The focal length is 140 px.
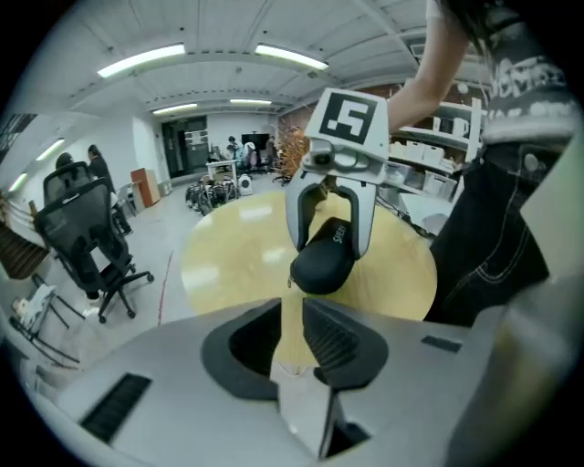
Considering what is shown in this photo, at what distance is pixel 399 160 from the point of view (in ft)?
5.494

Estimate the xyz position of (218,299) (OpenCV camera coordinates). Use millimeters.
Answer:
(-97, 90, 156)

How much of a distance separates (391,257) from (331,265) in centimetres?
18.4

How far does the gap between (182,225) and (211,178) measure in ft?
3.742

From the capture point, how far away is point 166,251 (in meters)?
1.273

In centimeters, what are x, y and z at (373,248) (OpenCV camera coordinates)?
(16.8, 3.6, 26.1)

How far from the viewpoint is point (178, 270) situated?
106.4 cm

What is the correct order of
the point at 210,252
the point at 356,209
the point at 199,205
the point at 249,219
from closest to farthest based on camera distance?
the point at 356,209
the point at 210,252
the point at 249,219
the point at 199,205

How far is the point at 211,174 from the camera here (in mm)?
2380

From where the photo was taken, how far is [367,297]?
6.58 inches

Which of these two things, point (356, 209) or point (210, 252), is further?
point (210, 252)

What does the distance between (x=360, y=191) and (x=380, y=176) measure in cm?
3.0

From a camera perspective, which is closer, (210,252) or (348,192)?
(348,192)

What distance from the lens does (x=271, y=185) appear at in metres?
3.539

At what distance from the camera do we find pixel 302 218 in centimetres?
17.4

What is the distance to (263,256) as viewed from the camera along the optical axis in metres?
0.238

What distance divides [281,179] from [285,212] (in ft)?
13.383

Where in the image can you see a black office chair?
(87,237)
